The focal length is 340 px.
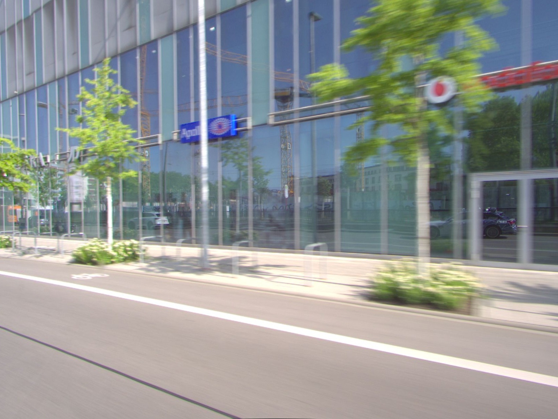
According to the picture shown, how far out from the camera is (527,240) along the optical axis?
8711 mm

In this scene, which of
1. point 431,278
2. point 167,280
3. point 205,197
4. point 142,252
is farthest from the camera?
point 142,252

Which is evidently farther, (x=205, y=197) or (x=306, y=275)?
(x=205, y=197)

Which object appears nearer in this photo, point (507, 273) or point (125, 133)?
point (507, 273)

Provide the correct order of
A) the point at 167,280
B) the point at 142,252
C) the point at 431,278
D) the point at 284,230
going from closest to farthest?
the point at 431,278, the point at 167,280, the point at 142,252, the point at 284,230

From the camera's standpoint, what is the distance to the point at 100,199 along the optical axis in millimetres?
18394

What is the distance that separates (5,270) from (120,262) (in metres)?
2.97

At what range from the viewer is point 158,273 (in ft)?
29.5

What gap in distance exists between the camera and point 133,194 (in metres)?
23.0

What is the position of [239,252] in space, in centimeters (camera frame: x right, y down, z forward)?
(-151, 154, 1284)

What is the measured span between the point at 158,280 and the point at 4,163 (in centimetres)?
1349

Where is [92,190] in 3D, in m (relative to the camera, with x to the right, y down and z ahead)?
(-11.33, -1.11, 20.57)

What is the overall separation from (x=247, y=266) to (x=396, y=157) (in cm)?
523

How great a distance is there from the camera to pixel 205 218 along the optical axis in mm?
9434

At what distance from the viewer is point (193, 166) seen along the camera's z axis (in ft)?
48.0

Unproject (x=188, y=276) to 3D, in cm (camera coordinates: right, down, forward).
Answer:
(-232, 163, 863)

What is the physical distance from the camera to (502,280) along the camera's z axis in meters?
7.70

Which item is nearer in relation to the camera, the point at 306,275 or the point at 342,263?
the point at 306,275

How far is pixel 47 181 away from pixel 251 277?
27580 millimetres

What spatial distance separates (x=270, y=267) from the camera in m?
9.79

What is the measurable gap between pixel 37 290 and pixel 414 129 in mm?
8490

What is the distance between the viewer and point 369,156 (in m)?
6.93

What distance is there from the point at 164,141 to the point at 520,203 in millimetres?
13460
